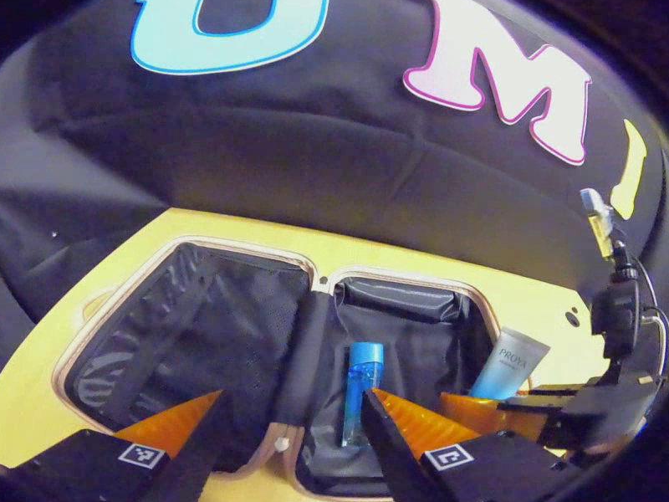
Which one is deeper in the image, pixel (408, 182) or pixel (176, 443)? Pixel (408, 182) lies farther out.
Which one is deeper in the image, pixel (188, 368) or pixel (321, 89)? Pixel (321, 89) lies farther out.
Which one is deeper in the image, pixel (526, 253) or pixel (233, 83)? Pixel (526, 253) lies farther out.
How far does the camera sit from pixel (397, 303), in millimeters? 360 mm, roughly.
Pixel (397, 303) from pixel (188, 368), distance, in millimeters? Close to 277 mm.
